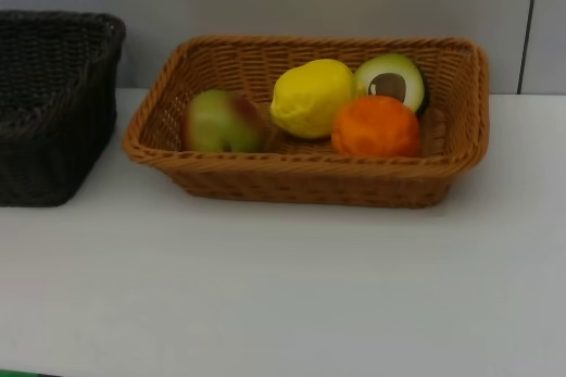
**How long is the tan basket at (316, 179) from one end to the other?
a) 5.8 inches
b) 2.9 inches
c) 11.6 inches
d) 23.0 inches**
c

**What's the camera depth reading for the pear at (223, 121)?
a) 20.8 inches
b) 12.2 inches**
a

